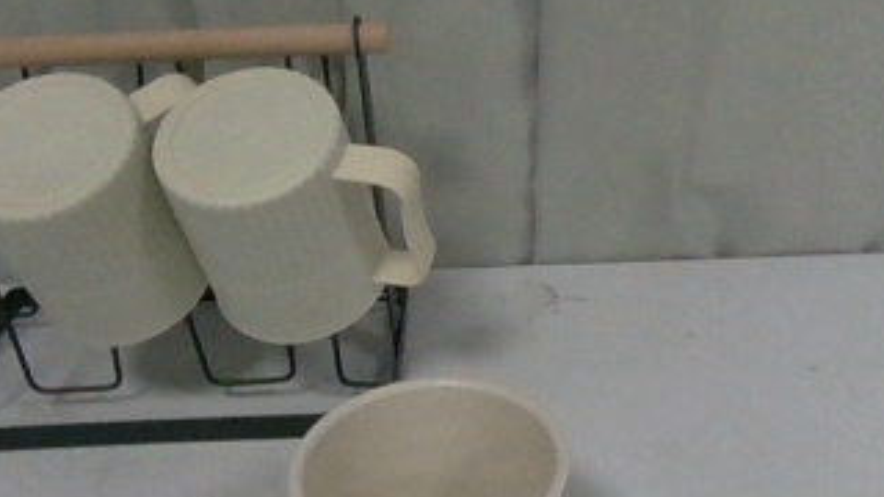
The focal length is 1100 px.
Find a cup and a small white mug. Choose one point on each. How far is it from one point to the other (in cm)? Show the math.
Cup: at (426, 487), depth: about 43.2 cm
Small white mug: at (51, 158), depth: about 42.1 cm
Gap in the image plane: about 19.2 cm
Depth gap = 43.2 - 42.1 = 1.1 cm
Total distance = sqrt(gap in the image plane^2 + depth gap^2) = sqrt(19.2^2 + 1.1^2) = 19.2 cm
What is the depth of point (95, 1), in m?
0.520
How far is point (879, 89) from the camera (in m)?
0.566
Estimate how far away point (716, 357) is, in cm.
56.0
